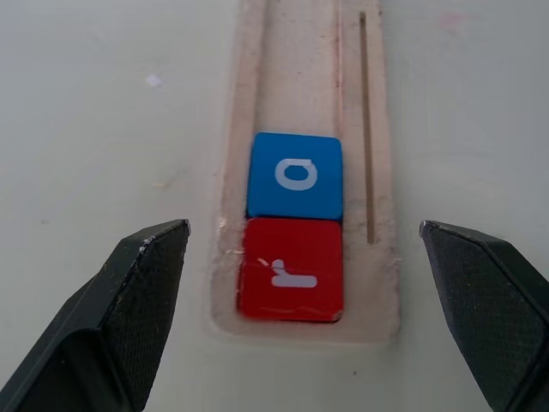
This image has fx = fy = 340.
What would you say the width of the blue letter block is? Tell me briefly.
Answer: It's about 3.2 cm across.
